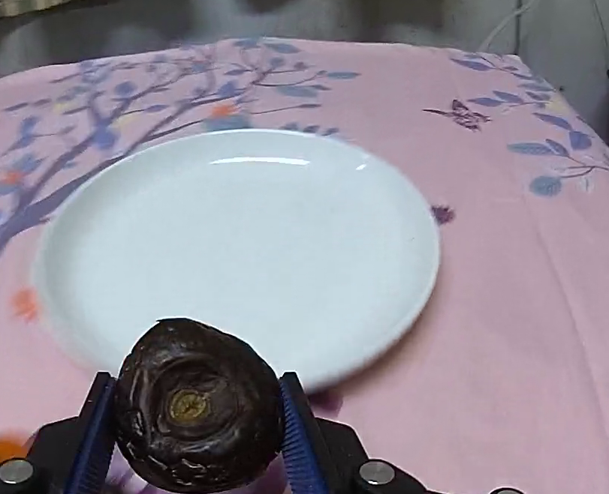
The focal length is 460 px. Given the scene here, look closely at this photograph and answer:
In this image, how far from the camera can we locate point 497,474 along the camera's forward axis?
19.0cm

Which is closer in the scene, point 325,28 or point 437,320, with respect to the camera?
point 437,320

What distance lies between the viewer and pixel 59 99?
52.9 cm

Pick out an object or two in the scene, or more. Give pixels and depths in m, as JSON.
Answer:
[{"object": "pink tree-print cloth", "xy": [534, 358], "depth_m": 0.239}, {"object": "wrinkled dark-brown fruit", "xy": [197, 405], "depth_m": 0.104}]

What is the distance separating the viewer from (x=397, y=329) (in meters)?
0.220

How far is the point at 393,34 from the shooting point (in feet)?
3.385

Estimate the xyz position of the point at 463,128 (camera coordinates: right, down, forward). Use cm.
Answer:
(17.1, -12.2, 45.5)

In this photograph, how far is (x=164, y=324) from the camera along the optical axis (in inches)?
4.54

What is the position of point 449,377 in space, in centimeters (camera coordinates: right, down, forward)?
(8.0, 6.8, 23.4)

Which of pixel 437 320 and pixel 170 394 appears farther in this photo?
pixel 437 320

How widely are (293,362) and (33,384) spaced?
0.487ft

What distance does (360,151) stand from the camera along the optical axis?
1.164 feet

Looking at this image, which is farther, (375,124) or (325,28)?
(325,28)

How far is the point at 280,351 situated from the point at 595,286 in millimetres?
223

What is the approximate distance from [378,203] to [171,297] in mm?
160

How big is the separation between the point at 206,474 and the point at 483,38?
1.186 metres

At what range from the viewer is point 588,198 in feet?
1.132

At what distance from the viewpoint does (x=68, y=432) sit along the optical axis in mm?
82
